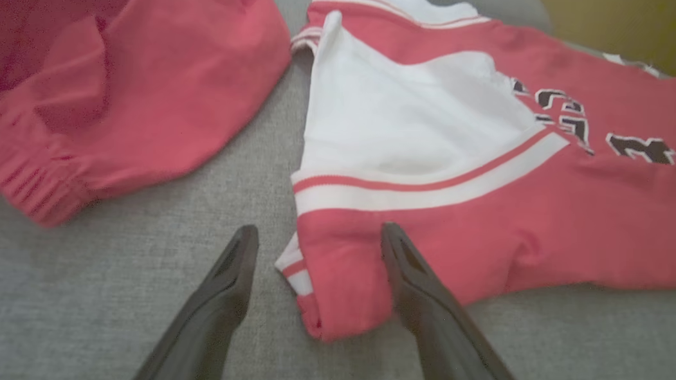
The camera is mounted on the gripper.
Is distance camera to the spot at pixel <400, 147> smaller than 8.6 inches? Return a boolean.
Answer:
true
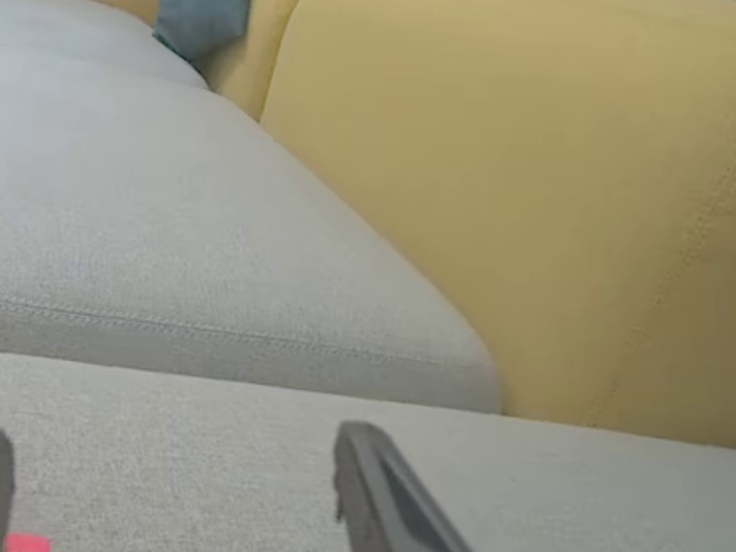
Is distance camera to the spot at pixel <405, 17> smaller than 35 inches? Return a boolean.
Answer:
false
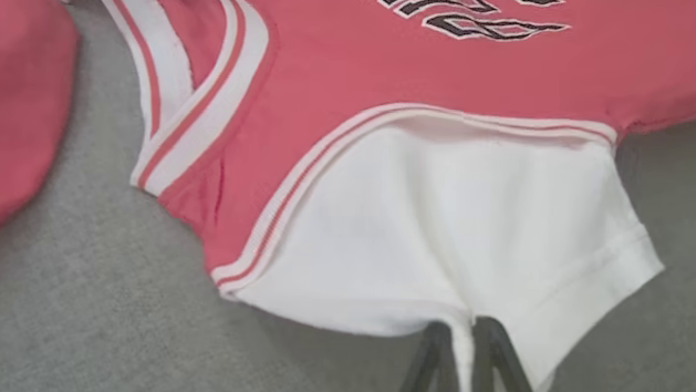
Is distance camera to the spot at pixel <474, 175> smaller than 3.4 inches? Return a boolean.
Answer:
false
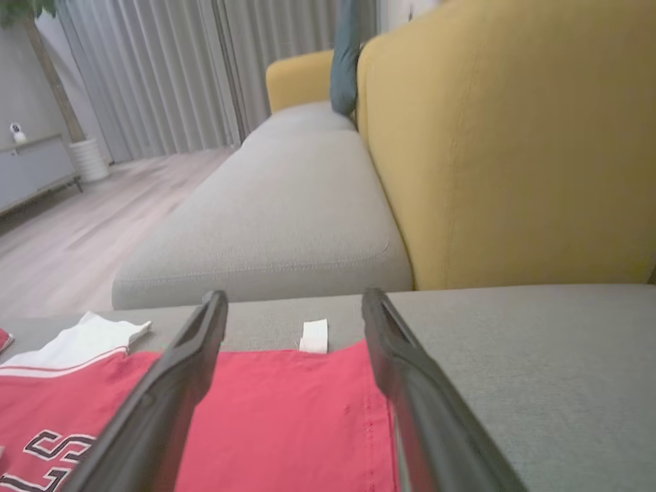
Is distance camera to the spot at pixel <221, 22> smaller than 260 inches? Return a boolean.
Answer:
true
